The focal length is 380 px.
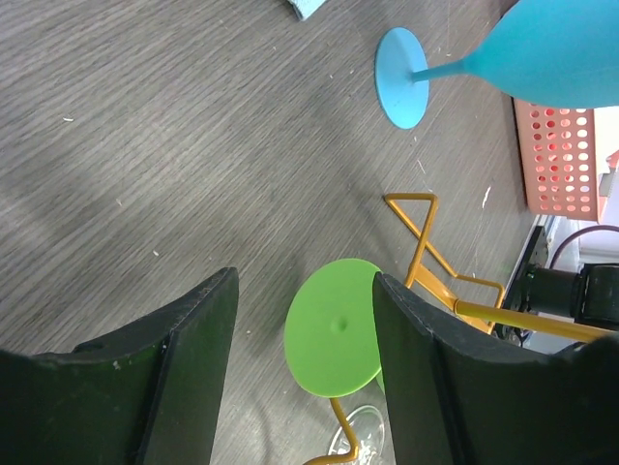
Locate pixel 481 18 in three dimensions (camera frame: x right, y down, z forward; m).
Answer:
(0.176, -0.220, 0.385)

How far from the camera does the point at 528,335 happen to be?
579mm

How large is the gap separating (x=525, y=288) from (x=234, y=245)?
47.3cm

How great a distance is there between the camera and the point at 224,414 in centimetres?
20.5

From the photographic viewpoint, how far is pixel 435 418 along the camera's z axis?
76 mm

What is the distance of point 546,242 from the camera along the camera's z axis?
0.596 metres

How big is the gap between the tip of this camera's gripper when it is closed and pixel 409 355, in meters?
0.062

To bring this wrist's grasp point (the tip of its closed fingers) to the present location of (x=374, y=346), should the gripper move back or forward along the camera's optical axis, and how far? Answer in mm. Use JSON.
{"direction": "forward", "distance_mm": 35}

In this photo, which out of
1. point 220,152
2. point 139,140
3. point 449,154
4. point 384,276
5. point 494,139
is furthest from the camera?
point 494,139

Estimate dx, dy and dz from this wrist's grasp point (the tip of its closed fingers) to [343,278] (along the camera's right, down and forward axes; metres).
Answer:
(0.022, 0.008, 0.067)

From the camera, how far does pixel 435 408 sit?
0.076 m

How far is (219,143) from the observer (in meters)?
0.190

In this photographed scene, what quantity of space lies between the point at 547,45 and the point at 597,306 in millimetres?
389

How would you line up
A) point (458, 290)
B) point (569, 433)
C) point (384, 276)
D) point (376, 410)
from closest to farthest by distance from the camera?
point (569, 433)
point (384, 276)
point (376, 410)
point (458, 290)

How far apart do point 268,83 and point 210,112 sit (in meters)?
0.041

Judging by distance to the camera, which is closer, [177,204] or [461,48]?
[177,204]

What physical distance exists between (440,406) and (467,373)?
1.6 centimetres

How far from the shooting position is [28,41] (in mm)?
133

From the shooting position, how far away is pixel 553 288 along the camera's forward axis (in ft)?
1.646

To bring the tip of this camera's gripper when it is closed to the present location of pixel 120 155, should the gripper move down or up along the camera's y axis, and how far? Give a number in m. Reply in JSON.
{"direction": "up", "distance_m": 0.050}

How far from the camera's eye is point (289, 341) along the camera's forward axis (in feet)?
0.719

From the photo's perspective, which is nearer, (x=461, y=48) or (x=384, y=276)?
(x=384, y=276)

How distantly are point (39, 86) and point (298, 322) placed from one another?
0.164 meters

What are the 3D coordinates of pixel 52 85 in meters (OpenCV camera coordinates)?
(-0.096, -0.055, 0.139)

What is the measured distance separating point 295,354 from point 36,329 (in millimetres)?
123

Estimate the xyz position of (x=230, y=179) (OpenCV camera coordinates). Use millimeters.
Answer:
(-41, -28, 197)
